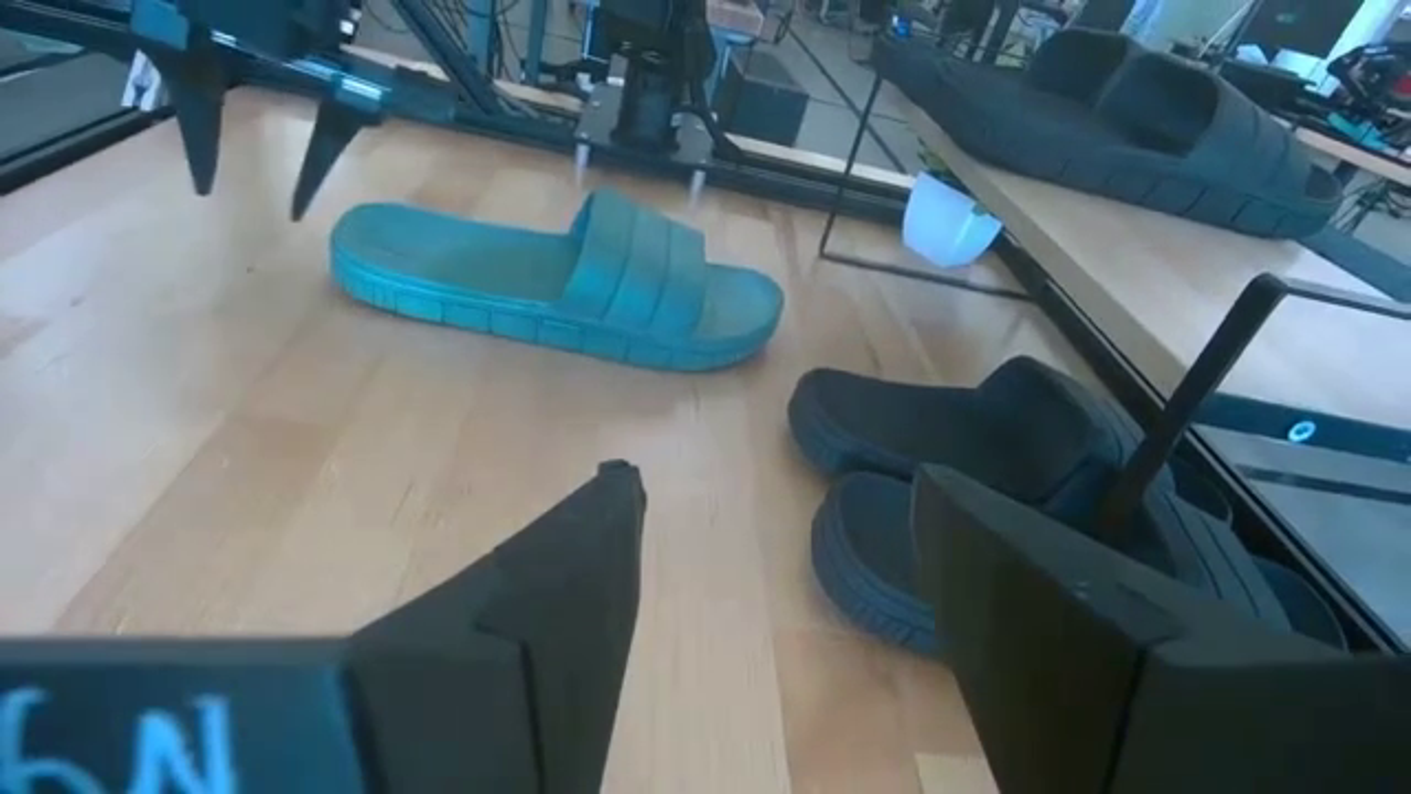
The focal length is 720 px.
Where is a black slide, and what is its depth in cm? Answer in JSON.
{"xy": [1114, 122], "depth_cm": 40.4}
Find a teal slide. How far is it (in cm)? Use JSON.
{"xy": [609, 290], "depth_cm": 38.9}
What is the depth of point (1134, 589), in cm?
6.8
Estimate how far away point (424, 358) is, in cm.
37.6
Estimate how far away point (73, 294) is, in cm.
35.2
